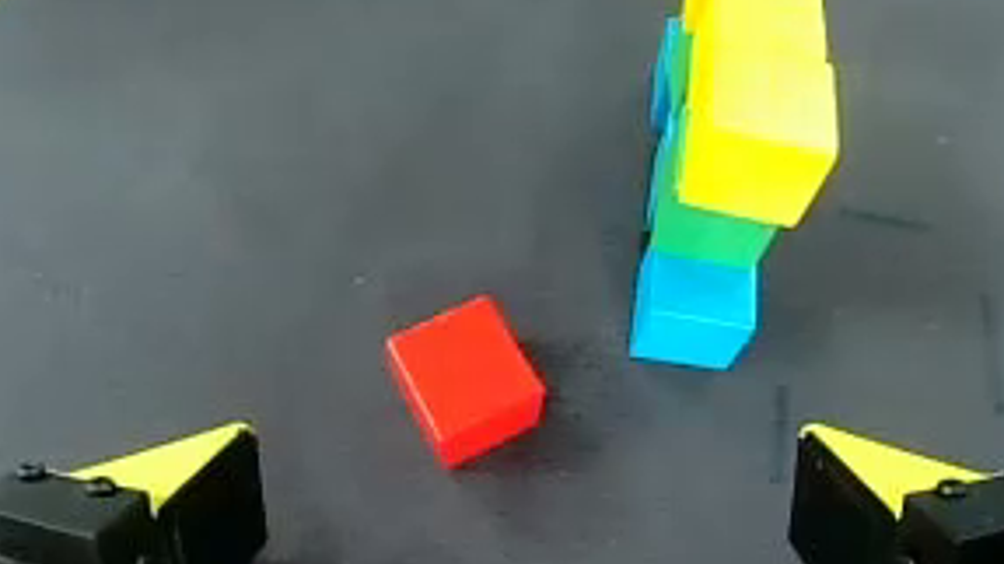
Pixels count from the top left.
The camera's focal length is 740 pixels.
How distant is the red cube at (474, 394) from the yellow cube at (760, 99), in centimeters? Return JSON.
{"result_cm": 9.7}

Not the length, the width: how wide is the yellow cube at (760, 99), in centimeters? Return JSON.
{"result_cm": 3.3}

